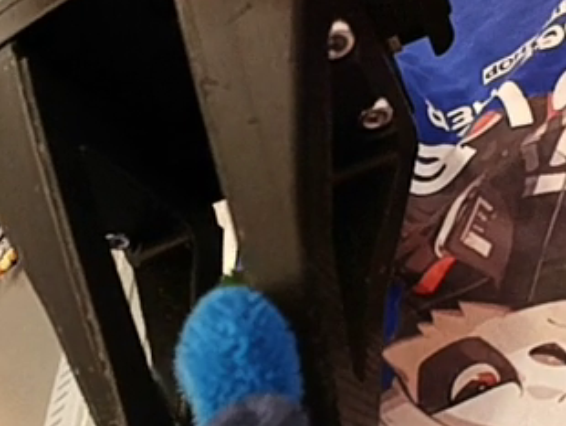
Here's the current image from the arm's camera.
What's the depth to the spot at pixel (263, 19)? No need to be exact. 8 cm
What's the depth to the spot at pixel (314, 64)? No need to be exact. 8 cm
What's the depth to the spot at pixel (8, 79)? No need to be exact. 9 cm
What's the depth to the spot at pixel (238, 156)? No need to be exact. 8 cm
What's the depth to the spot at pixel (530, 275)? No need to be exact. 16 cm
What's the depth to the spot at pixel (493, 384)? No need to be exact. 15 cm
